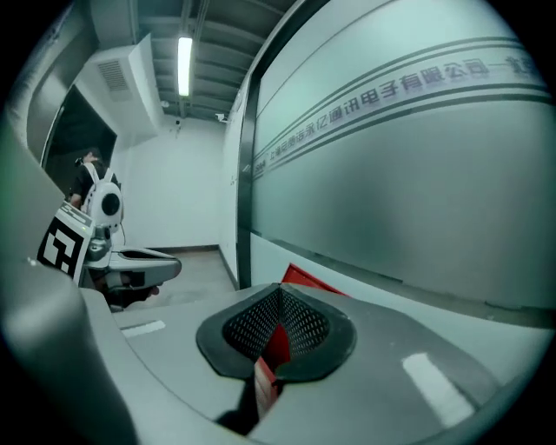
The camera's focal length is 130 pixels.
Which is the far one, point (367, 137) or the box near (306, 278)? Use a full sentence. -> Comparing point (367, 137) with the box near (306, 278), the object at greater depth is the box near (306, 278).
